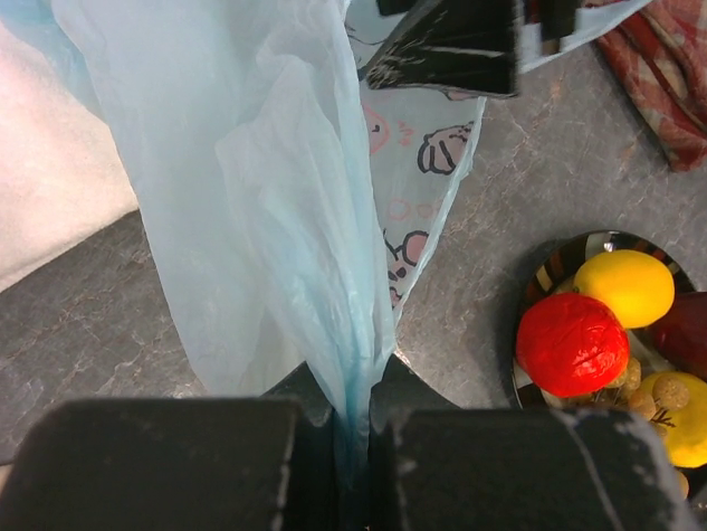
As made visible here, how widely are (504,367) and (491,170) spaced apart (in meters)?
0.177

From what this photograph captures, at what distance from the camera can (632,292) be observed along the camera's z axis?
34.2cm

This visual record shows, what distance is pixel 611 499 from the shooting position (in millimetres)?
30

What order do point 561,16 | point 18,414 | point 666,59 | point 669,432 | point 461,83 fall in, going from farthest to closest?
point 666,59, point 669,432, point 18,414, point 461,83, point 561,16

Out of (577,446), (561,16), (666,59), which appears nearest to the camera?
(577,446)

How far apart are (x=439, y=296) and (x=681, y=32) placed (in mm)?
356

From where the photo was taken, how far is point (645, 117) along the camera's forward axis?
0.431m

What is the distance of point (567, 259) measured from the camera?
38.3 centimetres

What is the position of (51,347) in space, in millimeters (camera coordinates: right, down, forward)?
(-207, 56, 299)

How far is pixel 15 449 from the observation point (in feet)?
0.947

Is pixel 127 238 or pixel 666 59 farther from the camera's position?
pixel 666 59

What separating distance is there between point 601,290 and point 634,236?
9.2cm

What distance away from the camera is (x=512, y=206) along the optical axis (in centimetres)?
40.0

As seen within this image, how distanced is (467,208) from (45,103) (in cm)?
31.9

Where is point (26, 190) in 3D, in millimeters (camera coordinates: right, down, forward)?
(-201, -46, 269)

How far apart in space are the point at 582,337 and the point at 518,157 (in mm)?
183

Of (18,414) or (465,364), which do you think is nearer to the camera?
(18,414)

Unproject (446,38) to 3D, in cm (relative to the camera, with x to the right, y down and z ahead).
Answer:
(4.2, -10.2, 19.5)

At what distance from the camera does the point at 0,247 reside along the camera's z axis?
266 millimetres

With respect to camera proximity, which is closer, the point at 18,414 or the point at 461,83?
the point at 461,83

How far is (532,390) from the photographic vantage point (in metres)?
0.363

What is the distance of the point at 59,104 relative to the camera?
274 millimetres

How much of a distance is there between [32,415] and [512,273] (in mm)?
384
